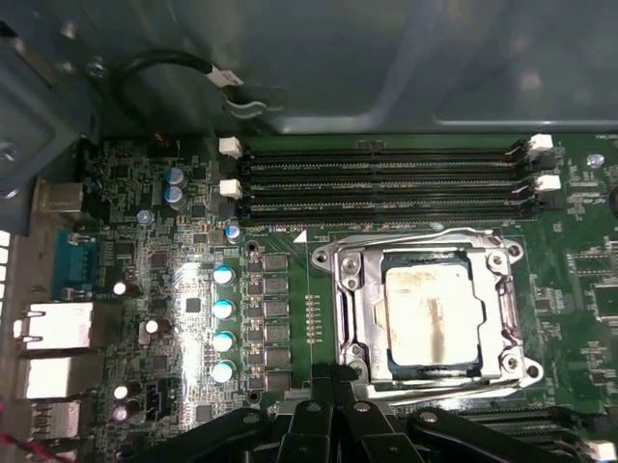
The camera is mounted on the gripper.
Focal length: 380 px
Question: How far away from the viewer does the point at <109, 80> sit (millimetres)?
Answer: ~141 mm

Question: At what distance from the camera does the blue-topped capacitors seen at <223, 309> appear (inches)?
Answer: ~6.5 in

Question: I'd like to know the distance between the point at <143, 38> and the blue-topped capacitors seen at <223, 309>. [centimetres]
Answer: ~10.6 cm

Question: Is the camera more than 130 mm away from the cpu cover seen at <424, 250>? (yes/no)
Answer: yes

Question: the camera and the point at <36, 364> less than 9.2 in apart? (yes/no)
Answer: yes

